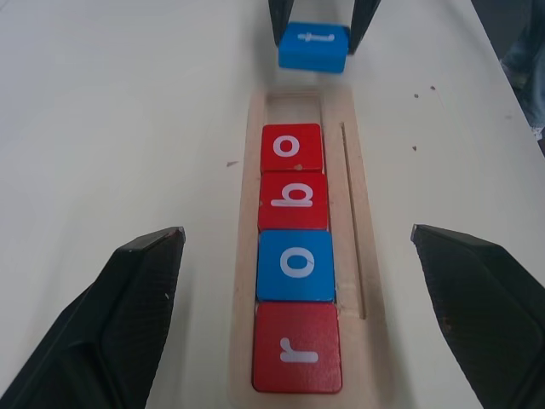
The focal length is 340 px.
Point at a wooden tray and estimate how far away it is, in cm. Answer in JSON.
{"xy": [328, 108], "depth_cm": 17.3}
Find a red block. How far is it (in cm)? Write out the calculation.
Location: (295, 340)
Opposite edges: (297, 302), (297, 392)
Span in pixels = 392 - 302 = 90 px
Physical span ≈ 2.7 cm
Depth = focal length * physical span / span in pixels = 340 * 2.7 / 90 = 10.2 cm
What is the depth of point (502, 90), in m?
0.183
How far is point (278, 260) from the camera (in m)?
0.125
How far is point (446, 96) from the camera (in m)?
0.181
